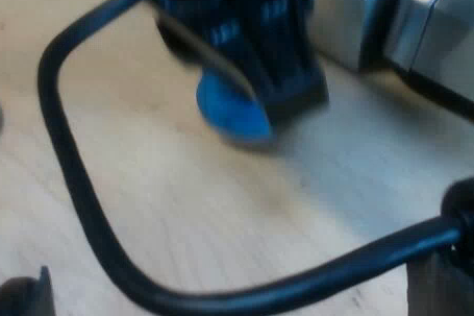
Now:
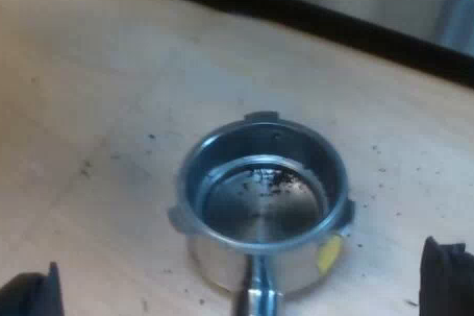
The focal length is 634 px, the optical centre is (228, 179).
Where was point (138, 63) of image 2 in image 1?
[412, 183]
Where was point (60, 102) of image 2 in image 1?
[331, 215]
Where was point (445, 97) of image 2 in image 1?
out of view
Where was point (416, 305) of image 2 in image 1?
out of view
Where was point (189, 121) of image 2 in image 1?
hidden
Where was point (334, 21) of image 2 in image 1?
out of view
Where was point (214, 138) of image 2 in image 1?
out of view
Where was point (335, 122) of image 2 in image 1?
out of view
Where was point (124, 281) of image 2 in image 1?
out of view
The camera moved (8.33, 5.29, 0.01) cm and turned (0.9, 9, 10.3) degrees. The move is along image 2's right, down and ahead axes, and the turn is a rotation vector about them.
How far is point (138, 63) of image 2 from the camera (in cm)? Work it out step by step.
Same point in image 1: (412, 183)
Lens distortion: small
Corrected for the turn = (412, 183) rotated by (-0.9, -9, -10.3) degrees = (307, 169)
Shift in x = 307 − 138 = 169 px
Pixels from centre = 307 − 228 = 79 px
Depth = (focal length × move right − pixels from centre × move ahead) ÷ shift = (634 × 8.33 − 79 × 0.01) ÷ 169 = (5281.22 − 0.79) ÷ 169 = 5280.43 ÷ 169 = 31.2 cm
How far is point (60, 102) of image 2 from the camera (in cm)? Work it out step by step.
Same point in image 1: (331, 215)
Lens distortion: small
Corrected for the turn = (331, 215) rotated by (-0.9, -9, -10.3) degrees = (237, 215)
Shift in x = 237 − 60 = 177 px
Pixels from centre = 237 − 228 = 9 px
Depth = (focal length × move right − pixels from centre × move ahead) ÷ shift = (634 × 8.33 − 9 × 0.01) ÷ 177 = (5281.22 − 0.09) ÷ 177 = 5281.13 ÷ 177 = 29.8 cm
